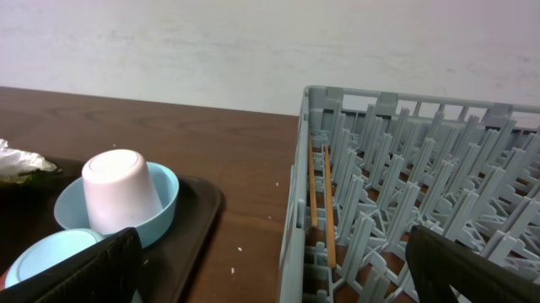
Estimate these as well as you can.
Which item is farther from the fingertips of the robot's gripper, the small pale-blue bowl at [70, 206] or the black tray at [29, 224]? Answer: black tray
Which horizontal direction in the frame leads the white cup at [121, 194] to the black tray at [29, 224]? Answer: left
